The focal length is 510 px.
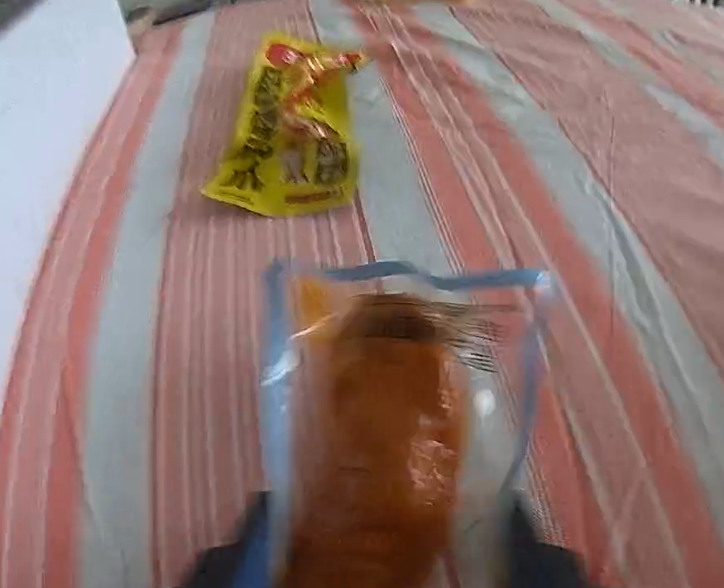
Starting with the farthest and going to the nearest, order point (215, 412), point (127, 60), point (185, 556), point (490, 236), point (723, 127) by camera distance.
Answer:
point (127, 60), point (723, 127), point (490, 236), point (215, 412), point (185, 556)

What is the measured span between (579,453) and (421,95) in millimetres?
205

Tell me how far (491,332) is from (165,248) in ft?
0.438

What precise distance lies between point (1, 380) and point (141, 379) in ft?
0.218

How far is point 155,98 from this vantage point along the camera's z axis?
0.304m

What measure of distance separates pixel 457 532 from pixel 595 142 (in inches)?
7.75

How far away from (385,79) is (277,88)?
2.48 inches

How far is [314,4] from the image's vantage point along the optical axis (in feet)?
1.267

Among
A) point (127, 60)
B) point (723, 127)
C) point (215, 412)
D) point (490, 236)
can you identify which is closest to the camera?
point (215, 412)

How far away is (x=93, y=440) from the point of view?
14.6 cm

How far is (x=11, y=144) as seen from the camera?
18.6 cm

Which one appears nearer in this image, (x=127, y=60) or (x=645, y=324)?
(x=645, y=324)

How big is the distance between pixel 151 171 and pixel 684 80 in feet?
1.112

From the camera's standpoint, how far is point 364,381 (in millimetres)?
107

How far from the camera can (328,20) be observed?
1.172 ft

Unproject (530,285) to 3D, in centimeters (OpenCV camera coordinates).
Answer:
(5.8, -0.4, 17.0)

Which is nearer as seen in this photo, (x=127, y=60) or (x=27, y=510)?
(x=27, y=510)

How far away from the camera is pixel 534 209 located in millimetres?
196

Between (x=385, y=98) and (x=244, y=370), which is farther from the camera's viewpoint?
(x=385, y=98)

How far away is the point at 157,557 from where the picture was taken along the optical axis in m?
0.120

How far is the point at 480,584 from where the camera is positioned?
109 millimetres

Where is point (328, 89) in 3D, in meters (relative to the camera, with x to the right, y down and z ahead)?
(-0.018, -0.112, 0.261)

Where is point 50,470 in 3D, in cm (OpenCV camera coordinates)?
(-10.5, 5.4, 14.0)
